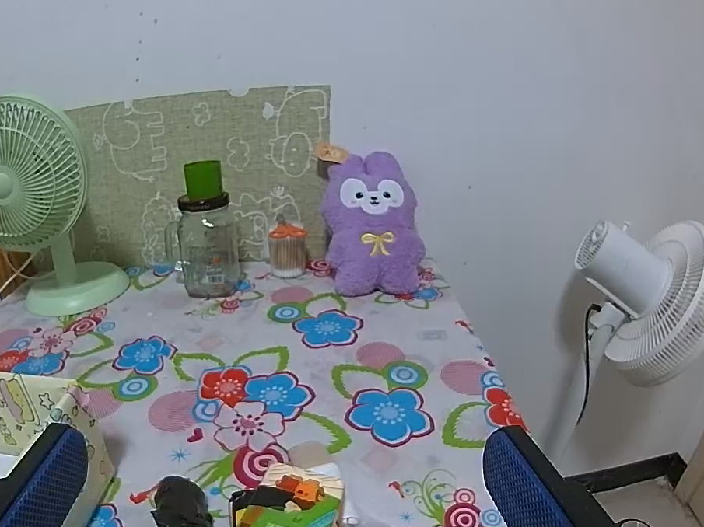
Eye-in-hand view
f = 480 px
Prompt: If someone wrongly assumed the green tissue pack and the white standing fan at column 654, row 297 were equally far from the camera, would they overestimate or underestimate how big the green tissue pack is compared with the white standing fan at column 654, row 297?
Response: overestimate

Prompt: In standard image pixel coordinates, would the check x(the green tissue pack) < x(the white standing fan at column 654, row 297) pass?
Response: yes

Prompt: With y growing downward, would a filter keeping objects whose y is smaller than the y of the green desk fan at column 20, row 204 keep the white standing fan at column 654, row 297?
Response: no

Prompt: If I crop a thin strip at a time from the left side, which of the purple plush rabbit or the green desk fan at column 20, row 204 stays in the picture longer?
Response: the purple plush rabbit

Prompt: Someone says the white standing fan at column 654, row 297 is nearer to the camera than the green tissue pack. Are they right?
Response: no

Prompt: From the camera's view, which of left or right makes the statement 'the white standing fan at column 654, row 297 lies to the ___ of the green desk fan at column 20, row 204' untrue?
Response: left

